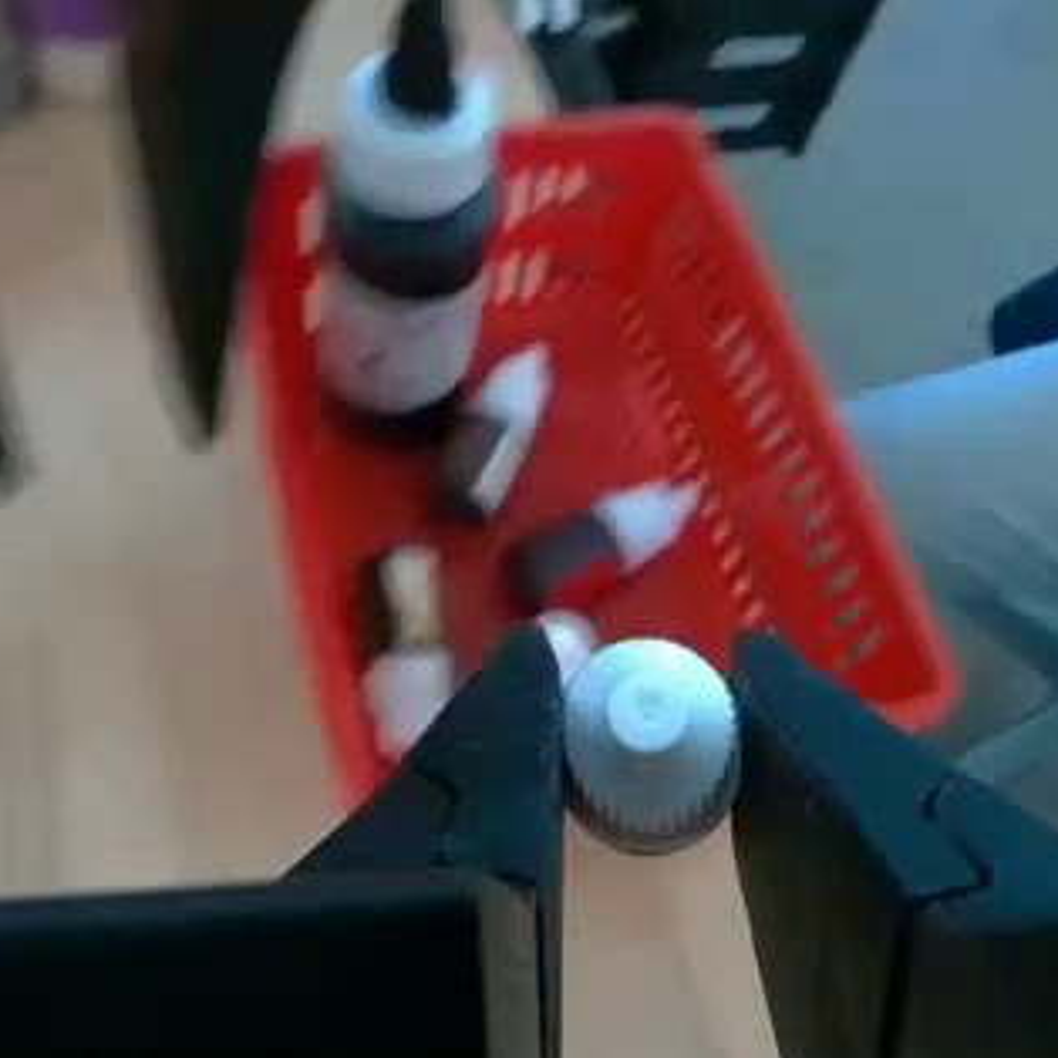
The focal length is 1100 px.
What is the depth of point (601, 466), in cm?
27.1
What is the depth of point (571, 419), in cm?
27.6
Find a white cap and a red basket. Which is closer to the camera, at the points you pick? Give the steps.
White cap: at (651, 716), depth: about 8.6 cm
Red basket: at (621, 271), depth: about 28.2 cm
Depths: 8.6 < 28.2
Answer: white cap
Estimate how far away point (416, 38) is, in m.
0.178
